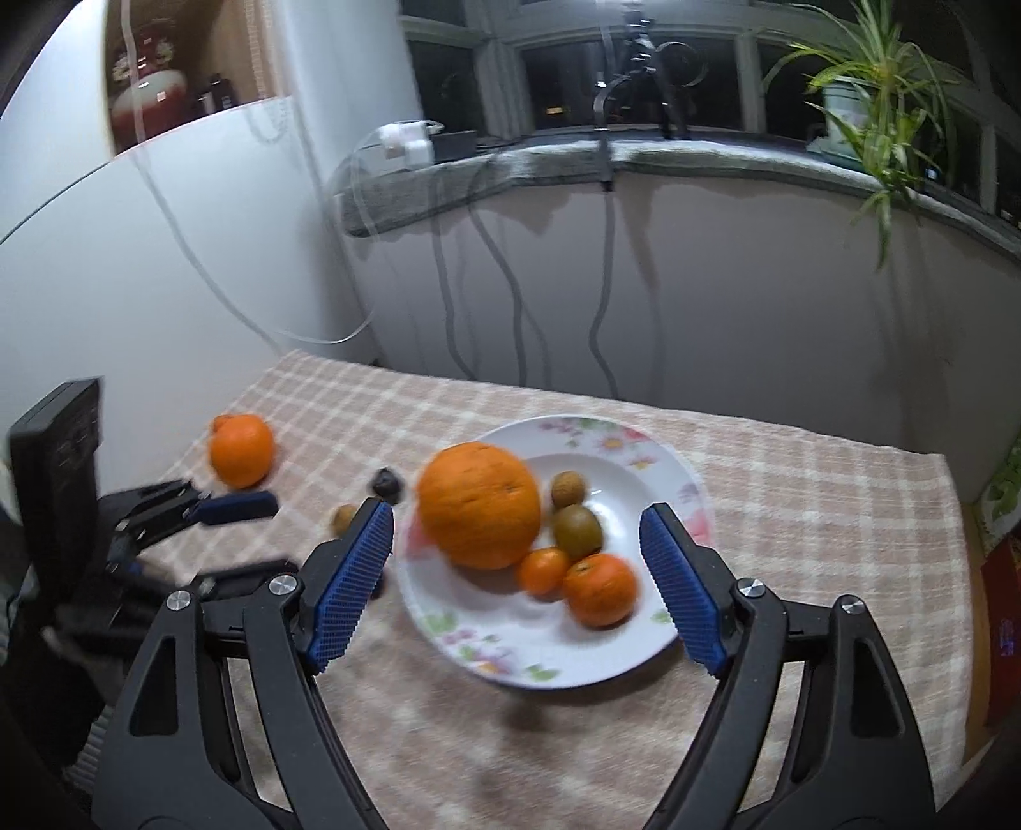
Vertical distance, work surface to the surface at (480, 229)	0.101 m
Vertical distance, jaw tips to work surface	0.109 m
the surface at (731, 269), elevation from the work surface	0.062 m
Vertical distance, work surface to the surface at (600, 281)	0.031 m
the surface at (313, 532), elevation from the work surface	0.000 m
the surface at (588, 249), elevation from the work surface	0.072 m
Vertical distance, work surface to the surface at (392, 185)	0.183 m
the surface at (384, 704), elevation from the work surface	0.000 m
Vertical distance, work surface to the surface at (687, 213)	0.121 m
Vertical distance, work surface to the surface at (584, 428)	0.029 m
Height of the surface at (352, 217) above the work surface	0.150 m
